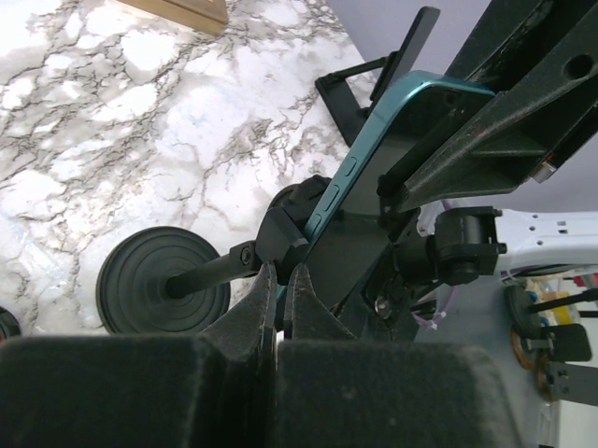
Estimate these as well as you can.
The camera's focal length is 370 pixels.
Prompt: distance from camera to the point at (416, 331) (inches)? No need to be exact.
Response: I'd estimate 21 inches.

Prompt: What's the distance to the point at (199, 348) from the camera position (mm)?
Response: Close to 39 millimeters.

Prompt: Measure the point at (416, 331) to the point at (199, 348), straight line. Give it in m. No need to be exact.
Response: I get 0.54 meters.

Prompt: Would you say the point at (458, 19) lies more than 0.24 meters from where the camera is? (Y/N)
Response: Y

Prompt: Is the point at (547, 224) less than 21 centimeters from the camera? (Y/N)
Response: N

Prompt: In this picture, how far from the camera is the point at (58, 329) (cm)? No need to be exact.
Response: It's roughly 26 centimeters from the lens.

